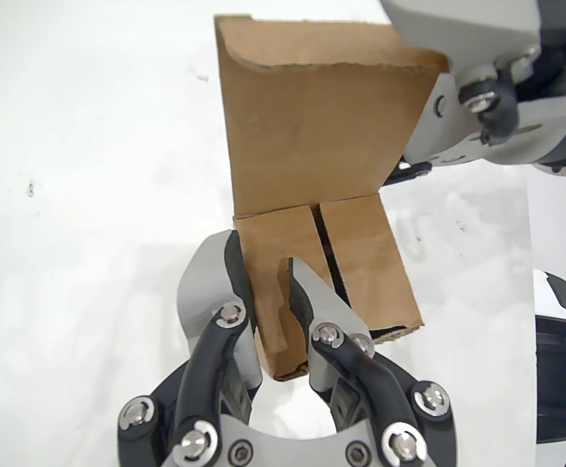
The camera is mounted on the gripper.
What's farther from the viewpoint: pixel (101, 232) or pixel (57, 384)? pixel (101, 232)
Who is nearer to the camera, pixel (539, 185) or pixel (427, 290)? pixel (427, 290)
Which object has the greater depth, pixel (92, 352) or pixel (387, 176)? pixel (92, 352)
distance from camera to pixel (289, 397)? 18.5 cm
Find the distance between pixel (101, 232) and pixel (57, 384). 10.1 cm
